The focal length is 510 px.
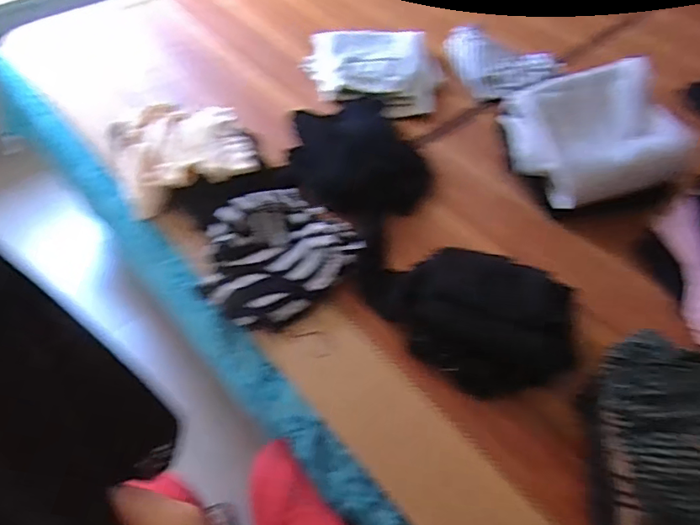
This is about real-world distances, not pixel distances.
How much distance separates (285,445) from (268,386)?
78 millimetres

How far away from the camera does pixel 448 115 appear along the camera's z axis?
3.424ft

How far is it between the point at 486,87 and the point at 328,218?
53.7cm

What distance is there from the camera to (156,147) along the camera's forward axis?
83.8 centimetres

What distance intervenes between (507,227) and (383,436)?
42.5 cm

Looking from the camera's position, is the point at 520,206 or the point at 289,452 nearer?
the point at 289,452

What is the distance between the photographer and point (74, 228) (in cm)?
152.5

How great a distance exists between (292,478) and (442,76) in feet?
2.784

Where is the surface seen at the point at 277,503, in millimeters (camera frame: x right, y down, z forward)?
(-86, 286, 610)

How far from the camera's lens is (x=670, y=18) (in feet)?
4.306

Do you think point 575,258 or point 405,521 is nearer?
point 405,521

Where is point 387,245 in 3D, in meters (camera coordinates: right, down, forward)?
(0.058, -0.027, 0.796)

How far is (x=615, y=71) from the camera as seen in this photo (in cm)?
86.5

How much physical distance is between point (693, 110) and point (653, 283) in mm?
608

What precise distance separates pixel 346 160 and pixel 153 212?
0.324 m

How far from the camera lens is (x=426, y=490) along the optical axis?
603 millimetres

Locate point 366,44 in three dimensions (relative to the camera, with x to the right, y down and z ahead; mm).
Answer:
(36, -480, 1130)

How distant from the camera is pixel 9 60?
3.758 ft

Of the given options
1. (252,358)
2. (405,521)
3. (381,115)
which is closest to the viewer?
(405,521)

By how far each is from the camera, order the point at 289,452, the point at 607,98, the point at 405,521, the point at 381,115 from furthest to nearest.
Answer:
the point at 381,115 > the point at 607,98 > the point at 289,452 > the point at 405,521

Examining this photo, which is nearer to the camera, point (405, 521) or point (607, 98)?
point (405, 521)

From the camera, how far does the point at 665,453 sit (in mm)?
511

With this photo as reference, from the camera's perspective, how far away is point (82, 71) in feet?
4.105
